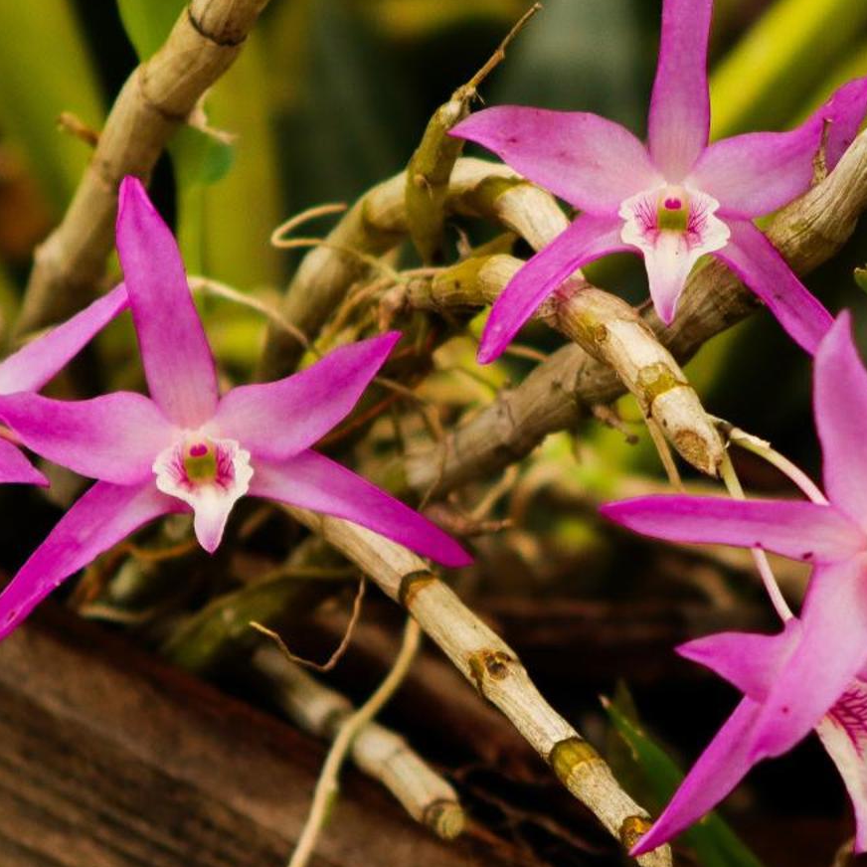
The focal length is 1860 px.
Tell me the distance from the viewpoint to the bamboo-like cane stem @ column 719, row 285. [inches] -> roughly 7.6 inches
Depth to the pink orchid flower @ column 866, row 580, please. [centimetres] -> roughly 17.1 centimetres
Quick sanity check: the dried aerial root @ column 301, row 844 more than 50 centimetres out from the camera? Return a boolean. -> false
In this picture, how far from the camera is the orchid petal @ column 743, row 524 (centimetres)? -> roughly 16.9 centimetres
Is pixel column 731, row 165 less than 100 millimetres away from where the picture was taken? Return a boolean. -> false
